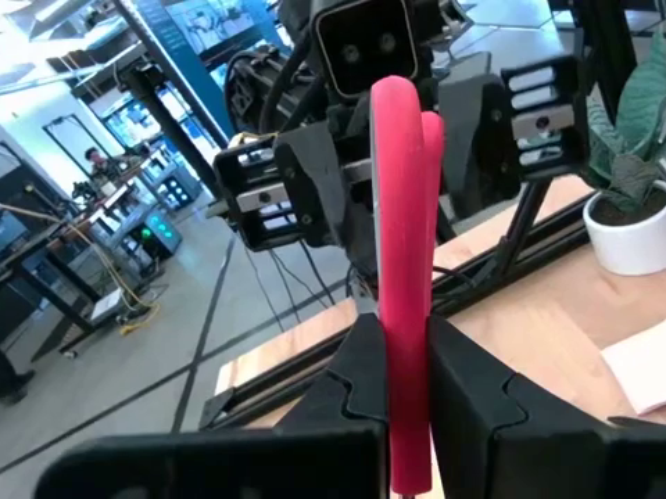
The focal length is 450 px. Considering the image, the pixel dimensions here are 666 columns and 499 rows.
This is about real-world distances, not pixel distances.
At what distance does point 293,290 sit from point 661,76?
2.508m

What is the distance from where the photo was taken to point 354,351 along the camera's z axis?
0.275 feet

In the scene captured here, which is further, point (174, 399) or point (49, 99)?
point (49, 99)

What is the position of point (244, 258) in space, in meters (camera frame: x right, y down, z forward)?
(-0.713, 0.075, 3.742)

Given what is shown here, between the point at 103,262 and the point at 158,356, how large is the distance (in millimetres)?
1500

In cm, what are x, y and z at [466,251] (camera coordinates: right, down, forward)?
(21.4, 0.3, 70.2)

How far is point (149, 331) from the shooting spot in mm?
3627

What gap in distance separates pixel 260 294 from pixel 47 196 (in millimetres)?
2882

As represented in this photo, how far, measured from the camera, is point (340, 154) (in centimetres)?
22.9

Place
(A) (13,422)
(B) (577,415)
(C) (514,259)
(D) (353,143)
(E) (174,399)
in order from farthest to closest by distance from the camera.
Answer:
1. (A) (13,422)
2. (E) (174,399)
3. (C) (514,259)
4. (D) (353,143)
5. (B) (577,415)

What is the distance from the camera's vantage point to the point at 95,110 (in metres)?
4.786

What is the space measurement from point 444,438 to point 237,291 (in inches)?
130.39

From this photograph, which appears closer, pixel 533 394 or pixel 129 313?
pixel 533 394

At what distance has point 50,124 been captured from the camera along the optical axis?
15.292 ft

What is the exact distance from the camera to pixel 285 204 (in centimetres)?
24.9

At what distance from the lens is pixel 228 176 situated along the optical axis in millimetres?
240

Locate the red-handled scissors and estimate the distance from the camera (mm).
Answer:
(400, 250), 87 mm

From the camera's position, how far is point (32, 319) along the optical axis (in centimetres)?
493.4
